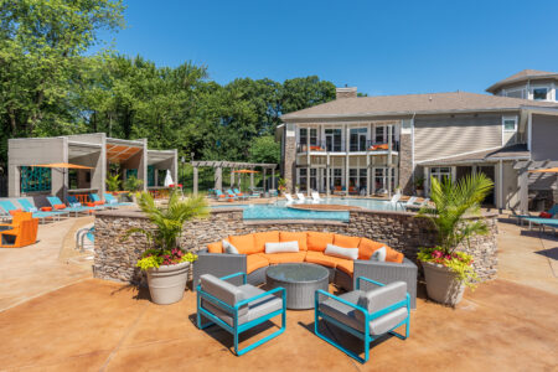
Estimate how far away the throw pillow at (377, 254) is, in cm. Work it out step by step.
Opposite edges: (371, 255), (386, 254)
Physical size ≈ 27.0 cm
Size in the image = √((386 − 371)² + (255 − 254)²) = 15 px
Focal length ≈ 280 px
Distance = focal length × physical size ÷ size in the image = 280 × 27.0 ÷ 15 = 504.0 cm
